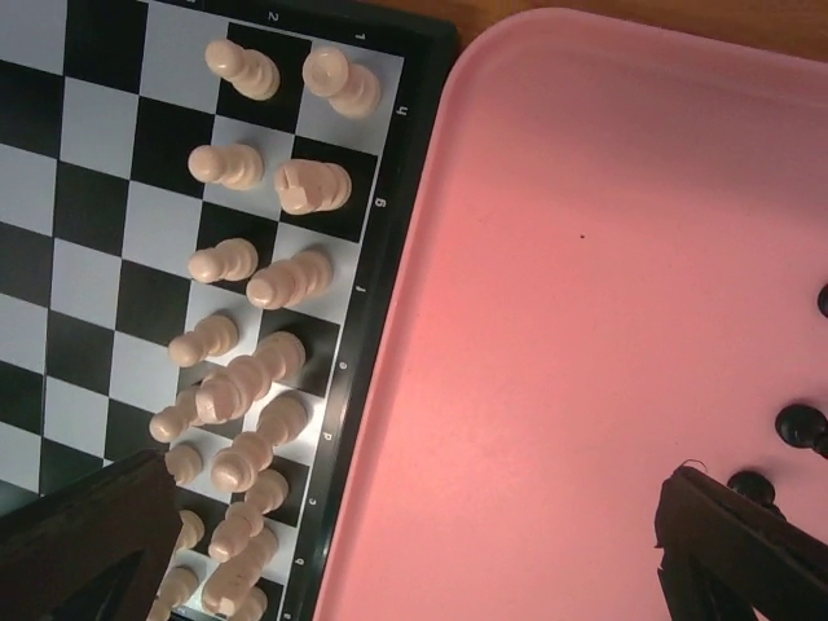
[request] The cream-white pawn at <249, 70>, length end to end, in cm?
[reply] 2.8 cm.
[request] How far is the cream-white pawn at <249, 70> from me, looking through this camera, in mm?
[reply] 160 mm.
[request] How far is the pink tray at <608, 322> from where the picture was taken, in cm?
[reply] 18.8 cm.
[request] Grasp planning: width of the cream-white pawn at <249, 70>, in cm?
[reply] 1.3 cm.
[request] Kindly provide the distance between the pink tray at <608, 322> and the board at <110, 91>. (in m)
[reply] 0.206 m.
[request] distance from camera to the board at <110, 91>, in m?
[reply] 0.189 m.
